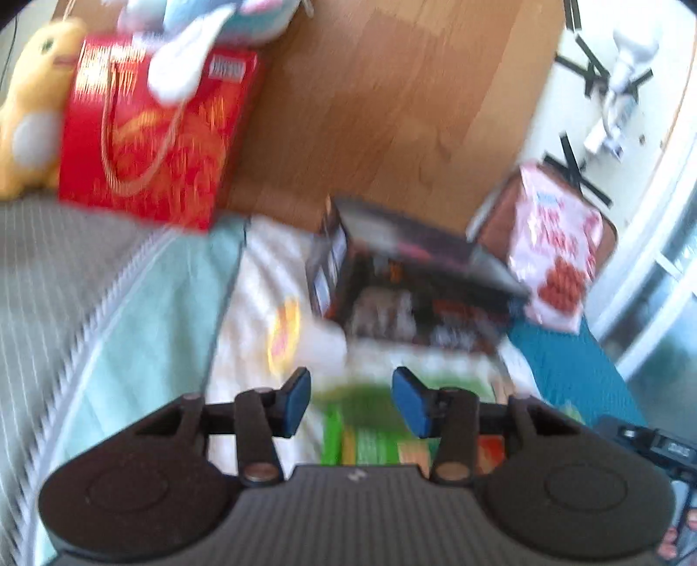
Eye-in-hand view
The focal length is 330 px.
Prompt: Depth estimate for the spot at pixel (395, 294), please. Measure in inches. Reply in plain English.
Response: It's roughly 9.8 in from the lens.

Prompt: Camera-to-spot at pixel (126, 77) range? Measure in inches. Reply in plain English.
Response: Approximately 7.6 in.

Prompt: Locate a red gift bag and estimate the distance from the camera (inches).
Response: (148, 131), 9.3 in

